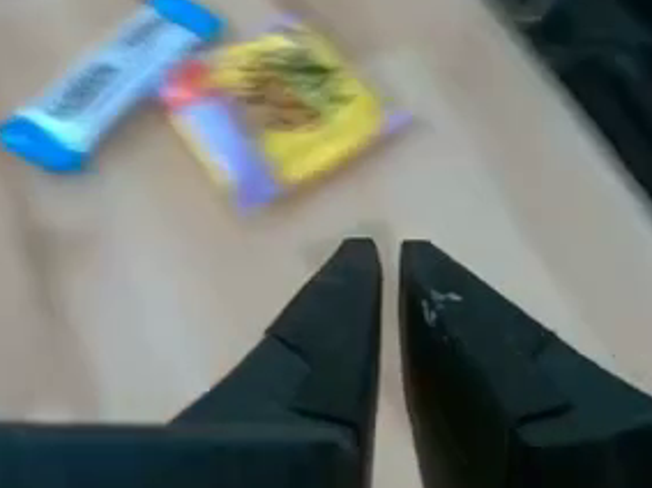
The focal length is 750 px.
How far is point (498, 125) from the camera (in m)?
0.310
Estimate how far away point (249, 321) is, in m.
0.257
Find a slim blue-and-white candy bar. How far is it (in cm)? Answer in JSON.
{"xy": [51, 132], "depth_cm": 28.0}
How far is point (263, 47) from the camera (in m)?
0.305
